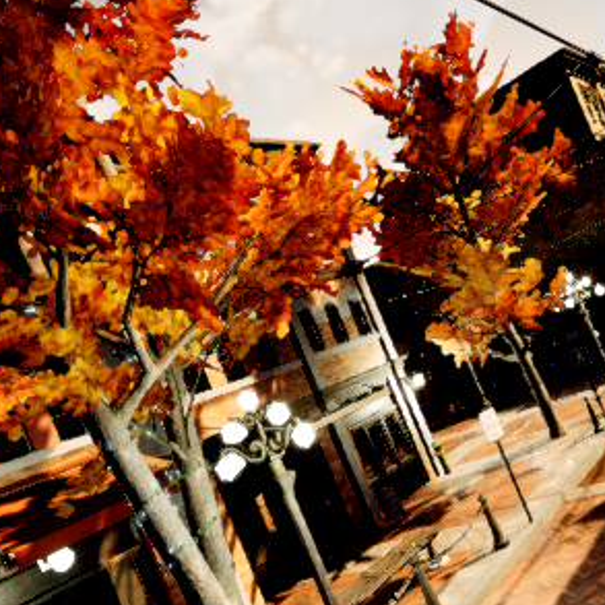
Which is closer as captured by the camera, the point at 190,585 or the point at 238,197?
the point at 238,197

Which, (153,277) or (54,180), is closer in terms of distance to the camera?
(54,180)

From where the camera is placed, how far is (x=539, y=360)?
3693 centimetres

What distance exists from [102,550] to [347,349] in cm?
732

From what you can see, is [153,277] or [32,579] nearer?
[153,277]

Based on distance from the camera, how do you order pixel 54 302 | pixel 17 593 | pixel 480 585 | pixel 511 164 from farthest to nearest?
pixel 511 164 → pixel 17 593 → pixel 480 585 → pixel 54 302

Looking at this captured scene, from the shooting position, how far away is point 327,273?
1735 cm

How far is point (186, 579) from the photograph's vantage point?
7.32 meters

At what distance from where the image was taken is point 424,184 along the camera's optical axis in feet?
50.1

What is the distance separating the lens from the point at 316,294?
16.9 metres

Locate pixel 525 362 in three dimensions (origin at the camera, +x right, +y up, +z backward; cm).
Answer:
(552, -148, -1552)

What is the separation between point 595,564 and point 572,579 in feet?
1.27

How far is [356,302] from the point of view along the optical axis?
18.0 metres

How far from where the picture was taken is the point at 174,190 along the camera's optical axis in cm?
596

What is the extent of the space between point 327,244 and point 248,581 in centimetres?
788

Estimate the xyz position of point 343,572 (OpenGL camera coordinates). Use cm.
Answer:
(84, -516, -1248)

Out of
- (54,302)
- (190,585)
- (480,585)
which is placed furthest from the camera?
(480,585)

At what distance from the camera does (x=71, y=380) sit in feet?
22.7

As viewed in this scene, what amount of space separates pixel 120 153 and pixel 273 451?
3.69 meters

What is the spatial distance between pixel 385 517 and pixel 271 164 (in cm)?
1128

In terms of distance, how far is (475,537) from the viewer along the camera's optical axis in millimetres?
10828

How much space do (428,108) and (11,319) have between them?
10.7 m

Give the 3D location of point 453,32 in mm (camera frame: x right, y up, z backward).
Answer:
(3195, 5619, -13630)
